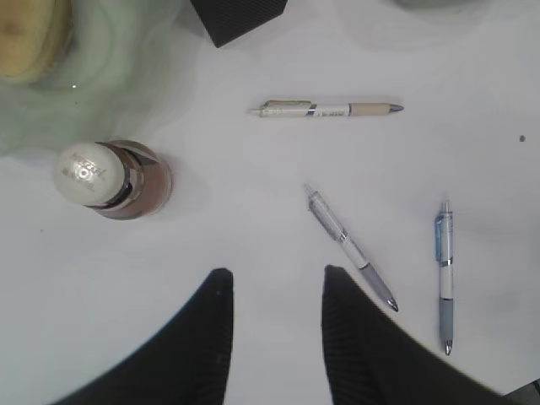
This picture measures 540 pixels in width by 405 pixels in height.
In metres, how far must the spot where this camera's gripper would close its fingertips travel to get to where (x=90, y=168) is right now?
0.132

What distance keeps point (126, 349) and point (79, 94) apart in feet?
0.742

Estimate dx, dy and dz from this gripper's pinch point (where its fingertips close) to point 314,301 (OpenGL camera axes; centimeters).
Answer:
(3.9, -7.4, -27.1)

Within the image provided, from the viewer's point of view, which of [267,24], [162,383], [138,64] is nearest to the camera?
[162,383]

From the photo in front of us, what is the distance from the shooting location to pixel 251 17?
1.159 ft

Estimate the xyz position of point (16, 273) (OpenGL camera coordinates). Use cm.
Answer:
(-21.6, -7.2, -35.6)

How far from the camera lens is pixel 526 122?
0.423m

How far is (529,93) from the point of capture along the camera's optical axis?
0.424m

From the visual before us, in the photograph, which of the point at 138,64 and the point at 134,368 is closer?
the point at 134,368

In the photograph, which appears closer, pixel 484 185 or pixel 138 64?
pixel 138 64

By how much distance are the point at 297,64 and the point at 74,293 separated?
286mm

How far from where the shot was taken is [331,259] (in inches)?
15.50

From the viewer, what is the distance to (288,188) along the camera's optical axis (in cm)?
38.9

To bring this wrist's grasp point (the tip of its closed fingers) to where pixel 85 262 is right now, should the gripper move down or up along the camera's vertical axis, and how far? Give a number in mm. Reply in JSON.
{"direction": "down", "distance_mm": 33}

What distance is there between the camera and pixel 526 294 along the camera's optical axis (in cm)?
42.2

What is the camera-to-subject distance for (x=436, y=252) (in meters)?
0.408

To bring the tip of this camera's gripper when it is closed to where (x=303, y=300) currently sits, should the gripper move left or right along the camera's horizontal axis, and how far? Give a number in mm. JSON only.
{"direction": "right", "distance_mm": 29}

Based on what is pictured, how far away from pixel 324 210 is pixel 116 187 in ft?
0.700

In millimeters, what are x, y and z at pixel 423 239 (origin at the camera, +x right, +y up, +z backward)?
(149, -49, -407)

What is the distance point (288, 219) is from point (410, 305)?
0.481 ft

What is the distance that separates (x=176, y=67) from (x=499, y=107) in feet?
1.042

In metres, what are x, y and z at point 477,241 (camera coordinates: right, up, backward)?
(0.205, -0.052, -0.415)

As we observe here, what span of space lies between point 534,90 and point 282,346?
0.357 meters

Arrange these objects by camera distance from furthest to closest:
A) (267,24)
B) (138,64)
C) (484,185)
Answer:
(484,185) > (267,24) > (138,64)

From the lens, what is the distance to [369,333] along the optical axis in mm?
83

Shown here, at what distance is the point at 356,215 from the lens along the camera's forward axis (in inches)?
15.66

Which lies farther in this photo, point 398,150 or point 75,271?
point 398,150
